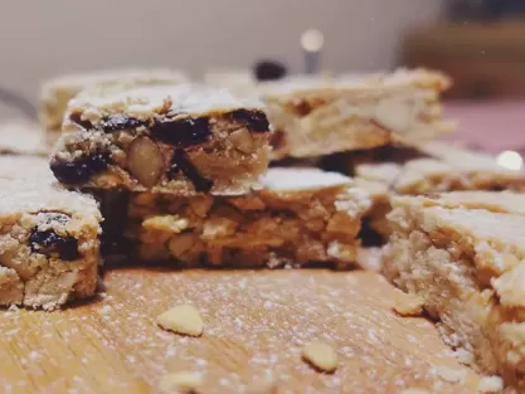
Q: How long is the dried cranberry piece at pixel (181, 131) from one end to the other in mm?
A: 13 mm
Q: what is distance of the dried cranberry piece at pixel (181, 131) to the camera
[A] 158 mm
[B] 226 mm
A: B
